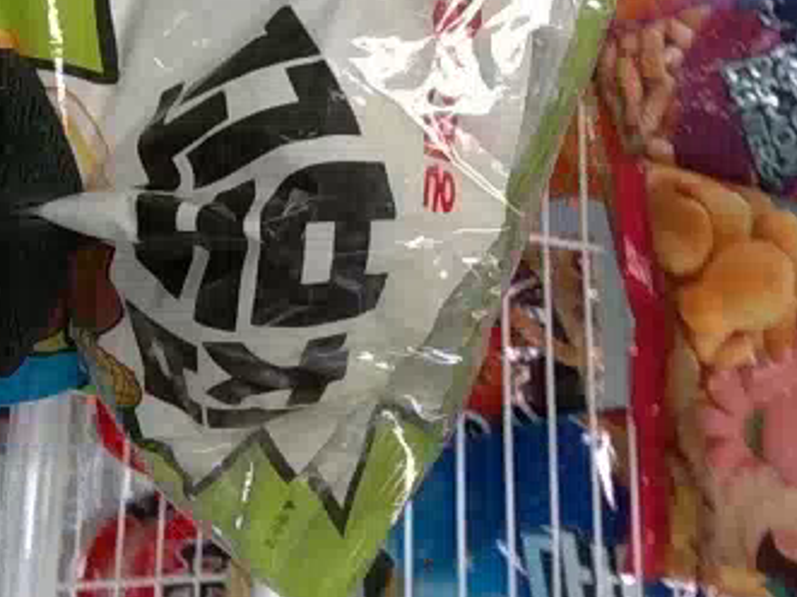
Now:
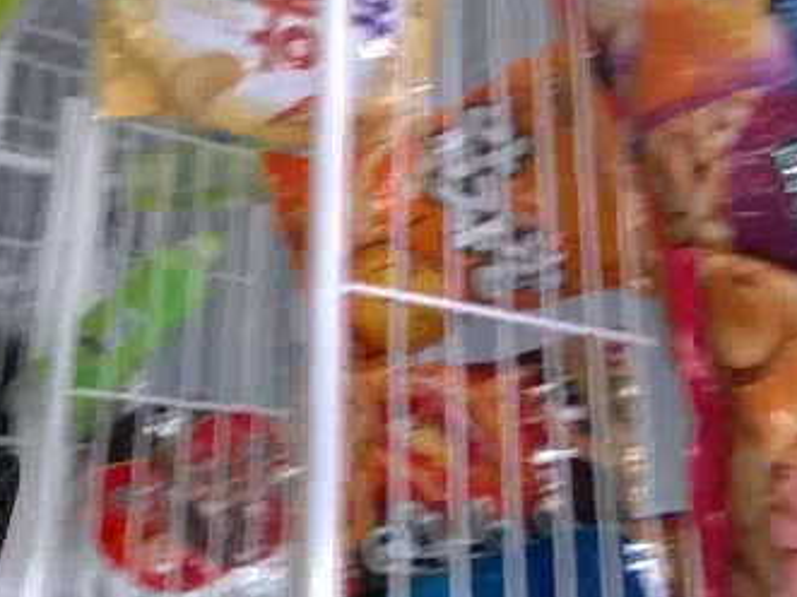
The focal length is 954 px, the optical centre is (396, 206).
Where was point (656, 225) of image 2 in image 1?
[607, 139]
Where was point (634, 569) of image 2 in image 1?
[585, 456]
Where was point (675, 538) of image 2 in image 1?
[621, 428]
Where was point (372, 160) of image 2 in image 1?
hidden
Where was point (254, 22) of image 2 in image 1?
out of view
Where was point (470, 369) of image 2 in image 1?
hidden
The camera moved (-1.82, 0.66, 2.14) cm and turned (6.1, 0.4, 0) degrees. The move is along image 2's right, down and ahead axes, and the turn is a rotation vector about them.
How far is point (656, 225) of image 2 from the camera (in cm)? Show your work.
Same point in image 1: (607, 139)
Lens distortion: small
Corrected for the turn = (607, 139) rotated by (-6.1, -0.4, 0) degrees = (600, 241)
Disparity in x = 600 − 656 = -56 px
Pixels from centre = 600 − 396 = 204 px
Depth = (focal length × move right − pixels from centre × move ahead) ÷ disparity = (954 × (-1.82) − 204 × 2.14) ÷ (-56) = (-1736.28 − 436.56) ÷ (-56) = -2172.84 ÷ (-56) = 38.8 cm
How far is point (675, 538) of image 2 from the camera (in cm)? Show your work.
Same point in image 1: (621, 428)
Lens distortion: small
Corrected for the turn = (621, 428) rotated by (-6.1, -0.4, 0) degrees = (621, 538)
Disparity in x = 621 − 675 = -54 px
Pixels from centre = 621 − 396 = 225 px
Depth = (focal length × move right − pixels from centre × move ahead) ÷ disparity = (954 × (-1.82) − 225 × 2.14) ÷ (-54) = (-1736.28 − 481.5) ÷ (-54) = -2217.78 ÷ (-54) = 41.1 cm
